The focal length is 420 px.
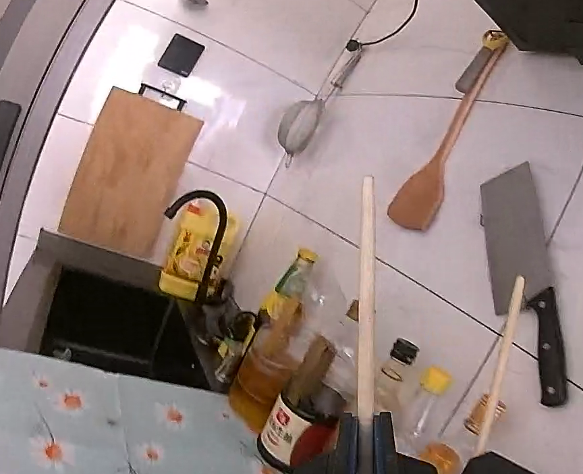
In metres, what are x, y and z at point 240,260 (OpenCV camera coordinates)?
(-0.137, 0.059, 1.115)

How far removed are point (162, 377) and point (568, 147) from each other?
931 millimetres

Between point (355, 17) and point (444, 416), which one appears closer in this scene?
point (444, 416)

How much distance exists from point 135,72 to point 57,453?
2.723 ft

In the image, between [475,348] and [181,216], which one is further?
[181,216]

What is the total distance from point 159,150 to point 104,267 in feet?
0.999

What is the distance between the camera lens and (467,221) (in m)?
0.523

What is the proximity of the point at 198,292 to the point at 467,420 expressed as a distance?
28.57 inches

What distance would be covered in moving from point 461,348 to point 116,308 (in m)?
0.805

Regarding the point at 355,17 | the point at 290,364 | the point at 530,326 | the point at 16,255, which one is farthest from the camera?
the point at 355,17

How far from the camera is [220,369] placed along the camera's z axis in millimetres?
726

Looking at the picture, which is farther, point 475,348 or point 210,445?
point 210,445

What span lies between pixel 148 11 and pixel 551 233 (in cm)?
96.8

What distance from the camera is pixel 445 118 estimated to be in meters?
0.639

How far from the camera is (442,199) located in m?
0.578

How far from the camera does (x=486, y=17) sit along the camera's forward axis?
648 millimetres

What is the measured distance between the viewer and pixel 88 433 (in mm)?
429

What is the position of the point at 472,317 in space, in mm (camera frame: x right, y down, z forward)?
(219, 94, 465)

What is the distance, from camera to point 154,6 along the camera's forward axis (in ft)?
2.854

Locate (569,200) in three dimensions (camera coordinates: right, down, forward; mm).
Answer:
(313, -57, 403)

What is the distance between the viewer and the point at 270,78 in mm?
1039

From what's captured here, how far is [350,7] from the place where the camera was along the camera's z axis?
1054 millimetres

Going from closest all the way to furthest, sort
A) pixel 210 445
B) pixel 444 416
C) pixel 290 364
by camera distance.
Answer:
1. pixel 444 416
2. pixel 210 445
3. pixel 290 364
